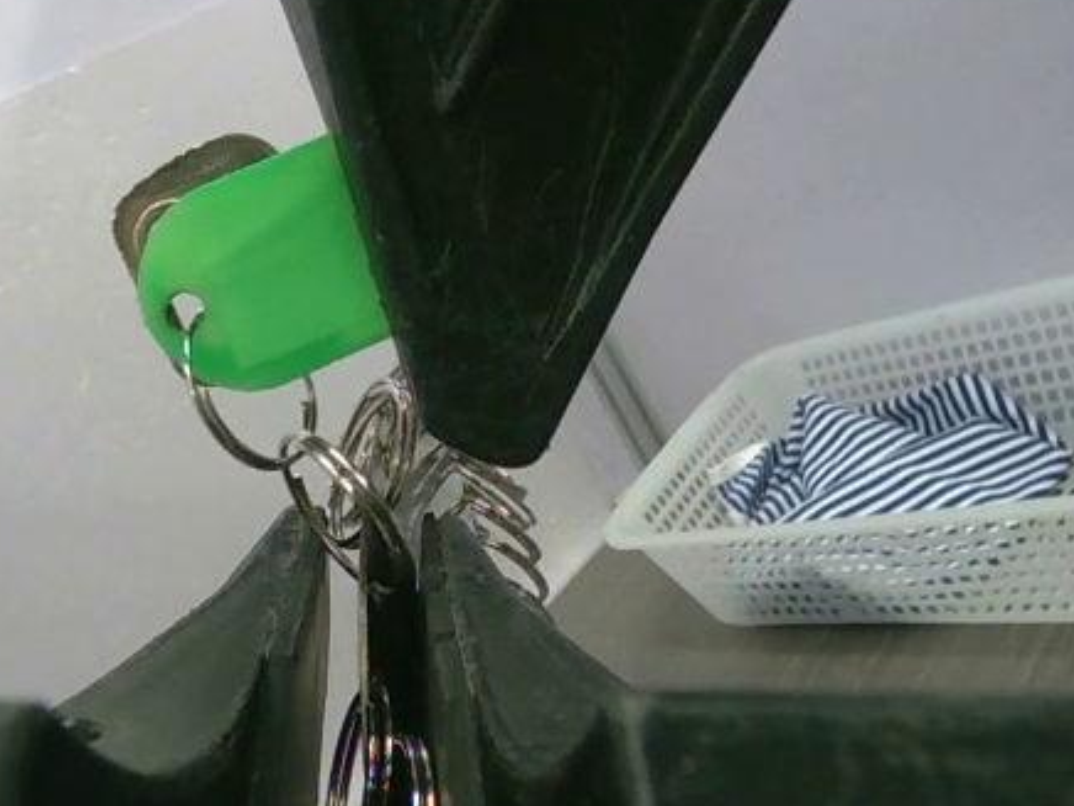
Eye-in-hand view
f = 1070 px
Q: Is less or more of the green key near (254,247) found on the photo's right half than on its left half?
A: Less.
Q: If this image were projected onto a see-through screen, is the green key near (254,247) on the right or left for viewers behind the screen?
A: Right.
